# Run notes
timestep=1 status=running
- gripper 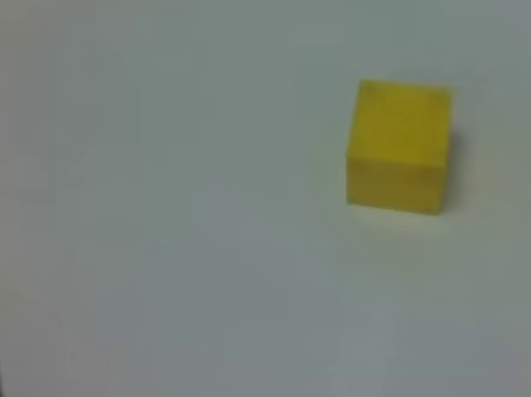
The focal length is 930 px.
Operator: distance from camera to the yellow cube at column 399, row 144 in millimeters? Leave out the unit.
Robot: 370
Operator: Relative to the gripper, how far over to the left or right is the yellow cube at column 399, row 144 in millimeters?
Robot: right 39
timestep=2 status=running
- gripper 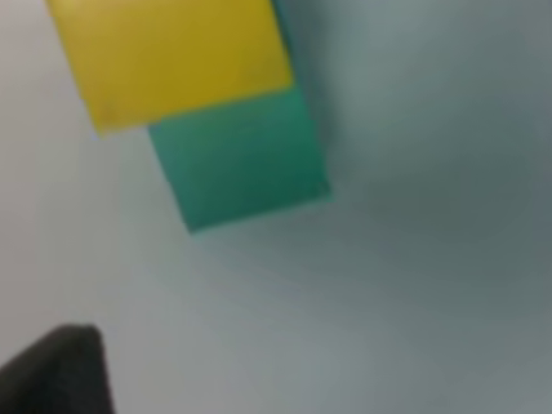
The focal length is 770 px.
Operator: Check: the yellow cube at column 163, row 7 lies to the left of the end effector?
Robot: yes
